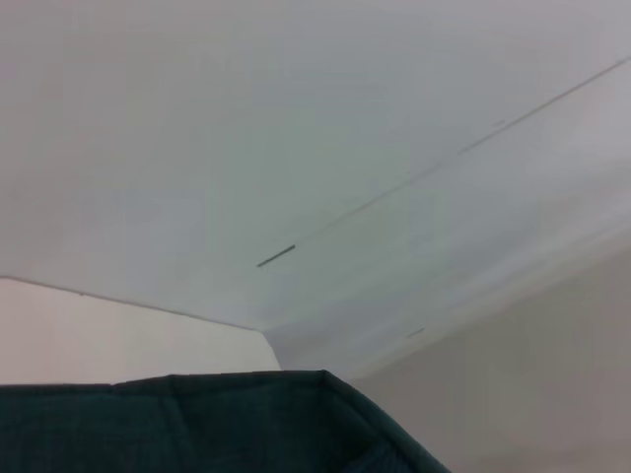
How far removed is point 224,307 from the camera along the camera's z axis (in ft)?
2.196

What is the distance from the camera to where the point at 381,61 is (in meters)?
0.375

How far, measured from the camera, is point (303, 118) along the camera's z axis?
0.397 metres

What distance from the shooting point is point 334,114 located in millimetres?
407

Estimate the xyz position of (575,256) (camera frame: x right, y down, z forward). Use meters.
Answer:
(0.544, 0.035, 1.242)

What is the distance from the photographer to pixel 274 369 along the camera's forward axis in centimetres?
79.6

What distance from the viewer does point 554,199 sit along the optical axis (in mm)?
790

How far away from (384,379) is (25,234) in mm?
1340

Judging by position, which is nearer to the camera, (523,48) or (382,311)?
(523,48)

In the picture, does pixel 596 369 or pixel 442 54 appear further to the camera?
pixel 596 369

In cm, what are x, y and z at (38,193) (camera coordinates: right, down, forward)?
(-16.0, -2.7, 35.8)

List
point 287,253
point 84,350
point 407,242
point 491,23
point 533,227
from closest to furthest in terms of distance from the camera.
point 491,23
point 84,350
point 287,253
point 407,242
point 533,227

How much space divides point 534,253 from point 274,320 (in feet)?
1.694

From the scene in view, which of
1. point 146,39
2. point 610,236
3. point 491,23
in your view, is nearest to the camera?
point 146,39

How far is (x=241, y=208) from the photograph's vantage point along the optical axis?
1.555ft

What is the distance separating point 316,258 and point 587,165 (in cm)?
34.6

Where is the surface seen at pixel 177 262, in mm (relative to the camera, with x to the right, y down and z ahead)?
(-114, 20, 518)

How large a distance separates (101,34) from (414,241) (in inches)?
19.93

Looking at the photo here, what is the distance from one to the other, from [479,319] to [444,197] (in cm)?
99.5

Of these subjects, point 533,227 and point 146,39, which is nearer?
point 146,39

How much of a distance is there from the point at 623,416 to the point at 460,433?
38.2 centimetres

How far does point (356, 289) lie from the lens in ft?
2.643

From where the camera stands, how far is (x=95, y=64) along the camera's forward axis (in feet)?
0.945
